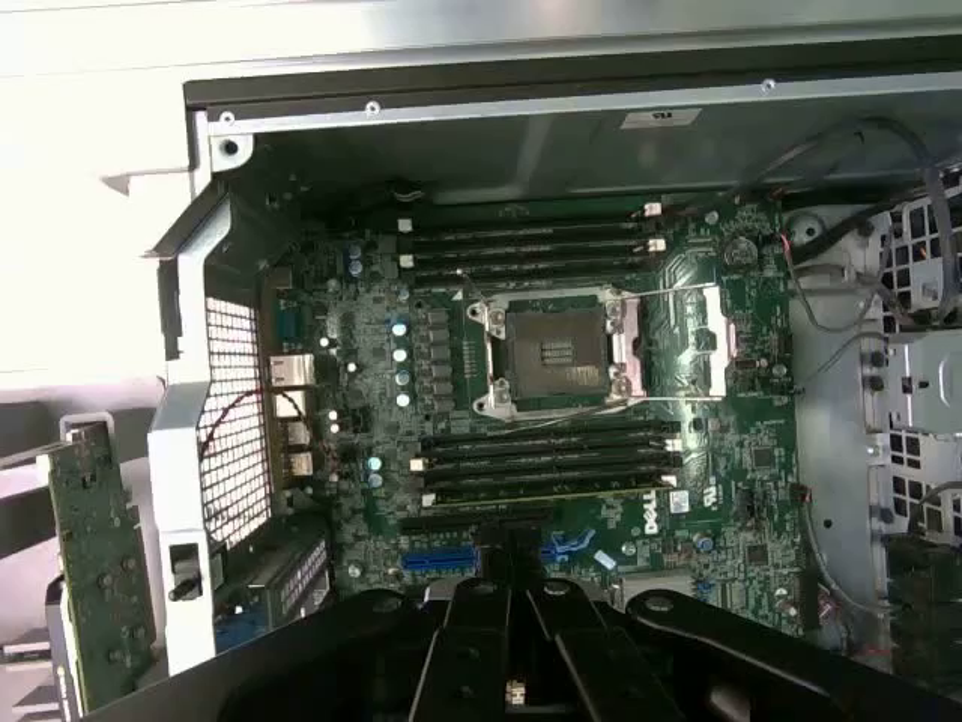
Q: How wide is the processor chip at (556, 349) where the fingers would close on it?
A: The processor chip at (556, 349) is approximately 59 mm in width.
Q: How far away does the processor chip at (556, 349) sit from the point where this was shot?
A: The processor chip at (556, 349) has a depth from the camera of 351 mm.
